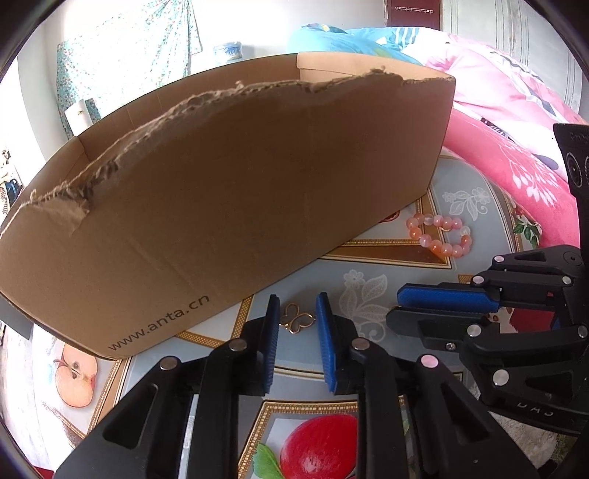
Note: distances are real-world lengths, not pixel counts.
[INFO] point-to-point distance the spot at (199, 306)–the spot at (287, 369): 5.7 cm
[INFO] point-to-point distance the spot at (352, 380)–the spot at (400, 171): 12.3 cm
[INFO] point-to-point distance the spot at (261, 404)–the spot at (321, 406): 3.0 cm
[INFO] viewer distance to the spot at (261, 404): 9.4 cm
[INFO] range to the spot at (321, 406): 9.2 cm
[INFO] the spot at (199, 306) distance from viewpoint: 11.2 cm
